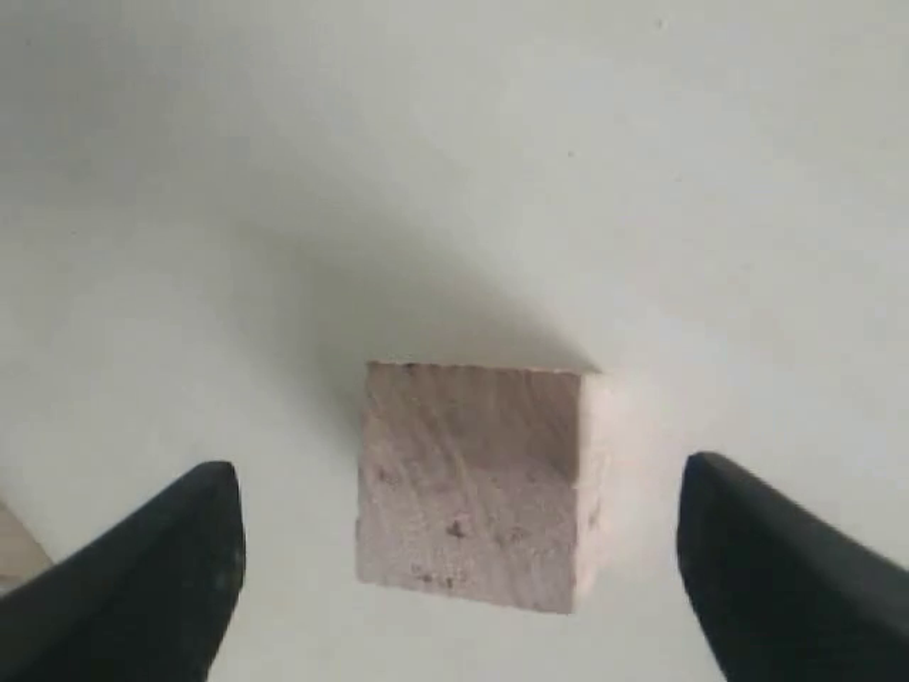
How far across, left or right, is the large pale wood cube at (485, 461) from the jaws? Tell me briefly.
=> Looks like 6 mm right.
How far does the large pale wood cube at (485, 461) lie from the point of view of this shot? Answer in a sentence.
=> Its depth is about 150 mm.
